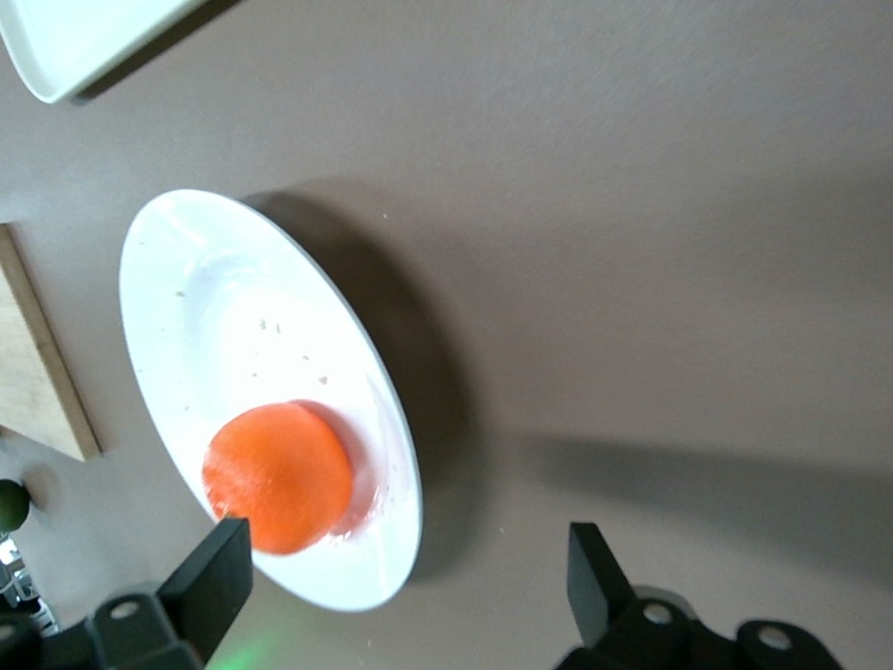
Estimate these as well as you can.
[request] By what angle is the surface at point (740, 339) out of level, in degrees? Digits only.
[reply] 0
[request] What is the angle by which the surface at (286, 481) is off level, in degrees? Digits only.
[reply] 71
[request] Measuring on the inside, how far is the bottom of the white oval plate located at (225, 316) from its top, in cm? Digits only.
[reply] 3.0
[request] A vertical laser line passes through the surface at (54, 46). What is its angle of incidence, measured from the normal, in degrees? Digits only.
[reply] 2
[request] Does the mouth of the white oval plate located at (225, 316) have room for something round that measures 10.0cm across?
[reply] yes
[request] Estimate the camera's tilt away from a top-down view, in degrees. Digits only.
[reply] 42
